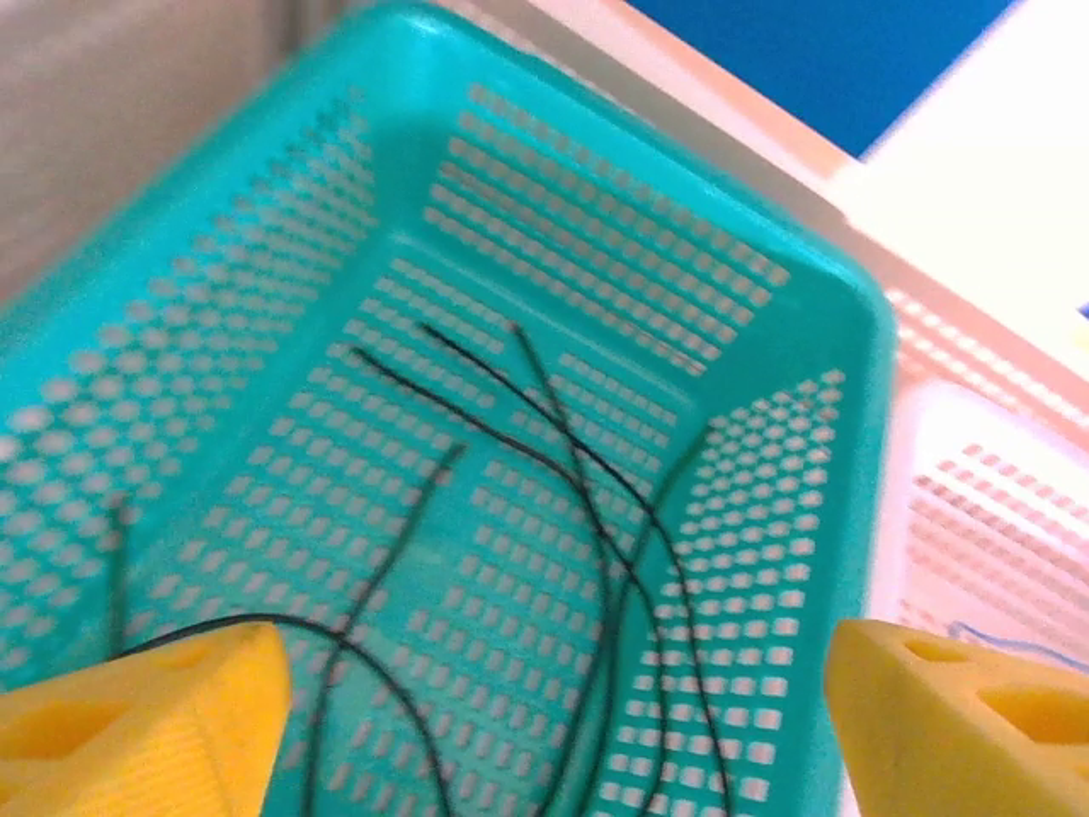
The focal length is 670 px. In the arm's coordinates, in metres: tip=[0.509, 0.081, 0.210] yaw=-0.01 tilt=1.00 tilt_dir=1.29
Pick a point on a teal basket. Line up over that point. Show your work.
Teal basket: pixel (421, 174)
Spot straight below the gripper: (370, 728)
Gap right in the image ≈ -0.009 m (as if seen from straight overhead; perspective puts the point's pixel right of the landing spot)
Gap up in the image ≈ 0.239 m
Image right, in the arm's axes = (cos(yaw), sin(yaw)) = (cos(-0.01), sin(-0.01)) = (1.000, -0.010)
Image up, in the arm's axes = (-sin(yaw), cos(yaw)) = (0.010, 1.000)
Move = gap right * image right + gap up * image up = -0.009 * (1.000, -0.010) + 0.239 * (0.010, 1.000) = (-0.007, 0.239) m
New position = tip + move = (0.509, 0.081) + (-0.007, 0.239) = (0.502, 0.320) m
Length of the move = sqrt((-0.007)^2 + 0.239^2) = 0.239 m
Lined up before moving (within 0.02 m)? 0.239 >= 0.02, so no
